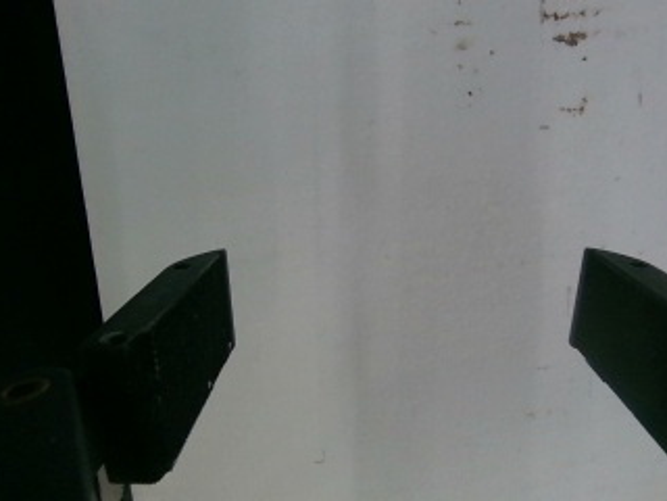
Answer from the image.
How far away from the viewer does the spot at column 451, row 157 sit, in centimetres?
approx. 22.0 centimetres
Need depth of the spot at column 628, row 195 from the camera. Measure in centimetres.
approx. 22.6 centimetres
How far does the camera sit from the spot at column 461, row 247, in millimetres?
approx. 228 millimetres
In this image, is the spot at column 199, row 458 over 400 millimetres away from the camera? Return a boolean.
false
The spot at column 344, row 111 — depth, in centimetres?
approx. 21.5 centimetres
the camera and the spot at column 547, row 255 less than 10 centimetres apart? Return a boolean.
false
